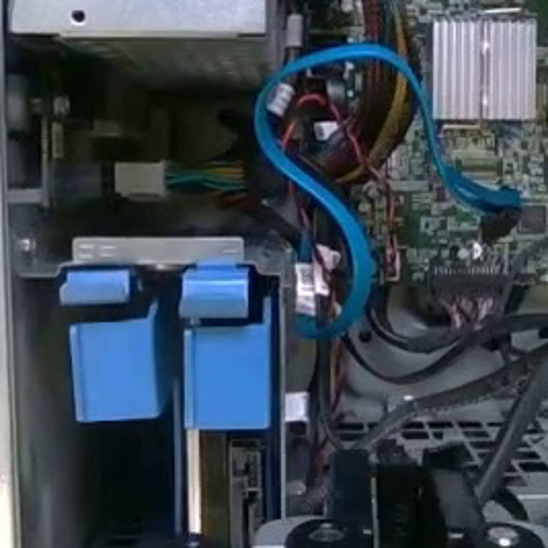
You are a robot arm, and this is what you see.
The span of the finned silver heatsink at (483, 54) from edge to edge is 4.4 centimetres.
